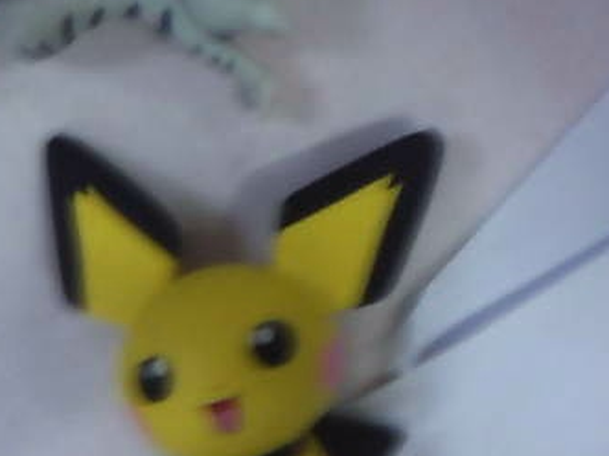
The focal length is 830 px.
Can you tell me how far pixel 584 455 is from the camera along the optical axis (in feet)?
0.50

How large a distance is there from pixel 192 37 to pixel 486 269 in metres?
0.06

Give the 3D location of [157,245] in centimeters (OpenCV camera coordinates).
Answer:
(-2.4, 0.3, 13.6)

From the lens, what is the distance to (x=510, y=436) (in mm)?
152

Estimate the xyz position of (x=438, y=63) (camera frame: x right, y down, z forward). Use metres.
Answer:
(0.023, -0.028, 0.142)

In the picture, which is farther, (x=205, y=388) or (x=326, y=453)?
(x=326, y=453)

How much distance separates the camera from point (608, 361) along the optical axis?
150mm

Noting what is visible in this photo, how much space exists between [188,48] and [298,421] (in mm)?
63

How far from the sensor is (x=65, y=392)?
0.15 meters

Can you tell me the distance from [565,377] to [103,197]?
85mm

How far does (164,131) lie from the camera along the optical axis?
14.2cm

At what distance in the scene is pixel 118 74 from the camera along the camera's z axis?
14.1 centimetres

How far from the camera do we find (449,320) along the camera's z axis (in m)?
0.15

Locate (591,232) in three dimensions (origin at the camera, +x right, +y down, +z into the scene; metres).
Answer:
(0.049, 0.001, 0.147)

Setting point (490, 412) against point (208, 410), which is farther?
point (490, 412)

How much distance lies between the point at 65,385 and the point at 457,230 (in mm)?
74

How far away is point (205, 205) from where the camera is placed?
0.474 feet

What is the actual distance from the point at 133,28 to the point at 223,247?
0.04 meters

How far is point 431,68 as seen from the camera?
142 mm

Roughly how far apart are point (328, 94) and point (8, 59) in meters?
0.06

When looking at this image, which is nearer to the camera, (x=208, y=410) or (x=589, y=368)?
(x=208, y=410)
